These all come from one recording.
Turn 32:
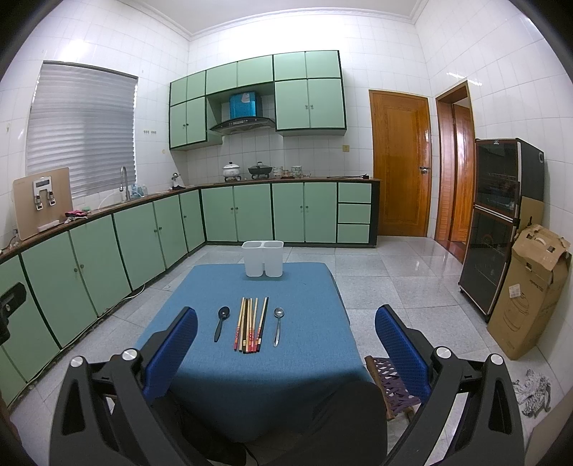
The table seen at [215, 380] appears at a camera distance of 16.0 in.
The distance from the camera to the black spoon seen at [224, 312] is 24.0 in.
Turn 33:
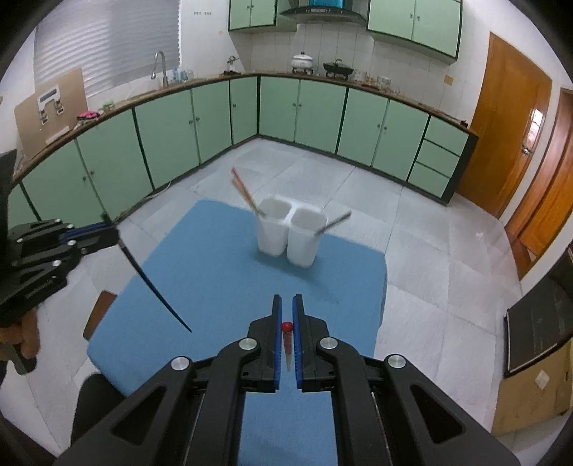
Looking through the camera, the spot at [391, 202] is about 64.5 in away.
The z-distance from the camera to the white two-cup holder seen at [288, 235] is 18.2 in.
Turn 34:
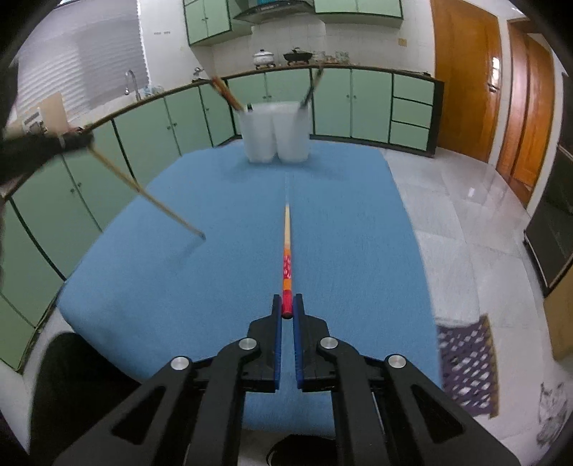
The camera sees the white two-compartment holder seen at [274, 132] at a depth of 16.7 in.
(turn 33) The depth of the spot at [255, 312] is 17.2 in.
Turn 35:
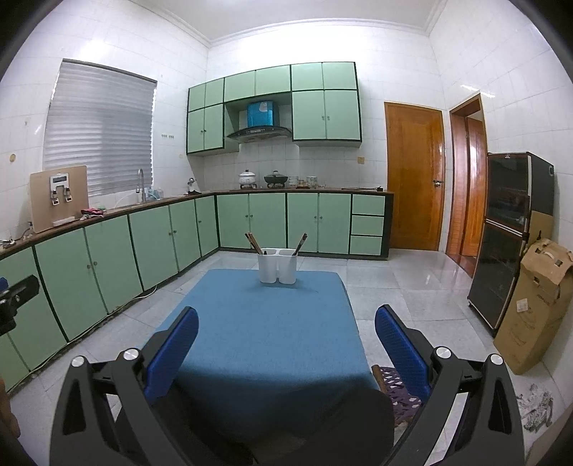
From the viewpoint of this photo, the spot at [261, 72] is 85.7 in away.
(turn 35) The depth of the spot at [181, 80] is 89.2 in.
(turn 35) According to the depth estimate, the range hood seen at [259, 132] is 95.5 in from the camera.
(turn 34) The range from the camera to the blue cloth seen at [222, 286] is 9.6 in.
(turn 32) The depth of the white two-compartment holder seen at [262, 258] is 32.3 in.
